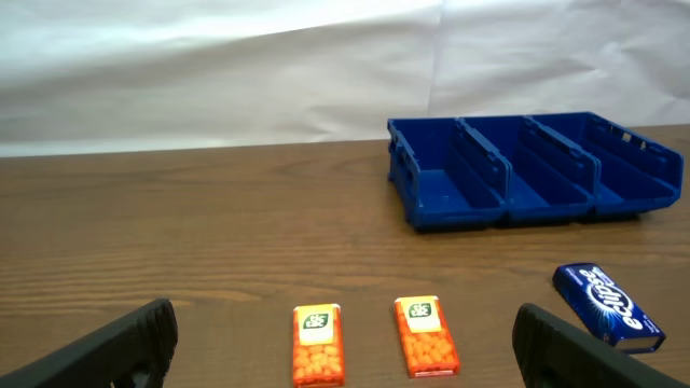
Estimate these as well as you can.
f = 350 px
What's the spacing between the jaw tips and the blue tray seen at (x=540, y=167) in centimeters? 44.8 cm
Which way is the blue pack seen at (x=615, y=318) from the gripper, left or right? right
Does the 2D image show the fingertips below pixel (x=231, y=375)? no
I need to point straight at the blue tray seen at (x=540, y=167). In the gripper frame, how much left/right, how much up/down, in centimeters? right 24.1 cm and down 9.6 cm
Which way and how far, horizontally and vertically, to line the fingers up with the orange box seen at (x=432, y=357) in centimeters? right 6.3 cm and down 14.6 cm
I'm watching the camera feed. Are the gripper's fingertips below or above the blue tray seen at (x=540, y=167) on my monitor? below
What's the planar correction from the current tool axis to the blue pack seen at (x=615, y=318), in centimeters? right 20.5 cm and down 13.0 cm
